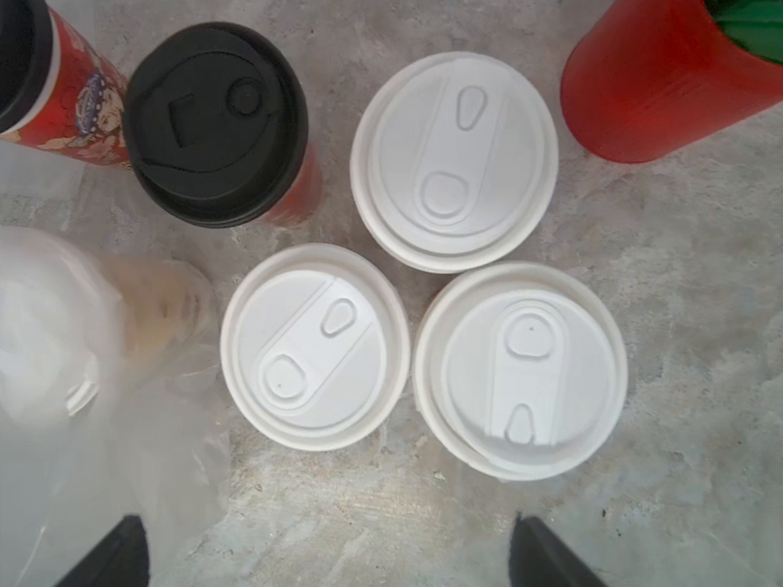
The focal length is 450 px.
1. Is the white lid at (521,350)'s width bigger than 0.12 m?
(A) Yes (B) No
(B)
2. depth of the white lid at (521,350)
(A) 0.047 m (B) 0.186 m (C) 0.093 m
(B)
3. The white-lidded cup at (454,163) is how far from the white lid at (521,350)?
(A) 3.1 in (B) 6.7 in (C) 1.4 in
(A)
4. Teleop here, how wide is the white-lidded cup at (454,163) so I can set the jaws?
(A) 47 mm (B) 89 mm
(B)
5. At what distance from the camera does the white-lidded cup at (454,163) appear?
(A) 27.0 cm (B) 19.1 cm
(B)
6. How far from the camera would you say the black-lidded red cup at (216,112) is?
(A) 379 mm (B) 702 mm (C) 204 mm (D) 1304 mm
(C)
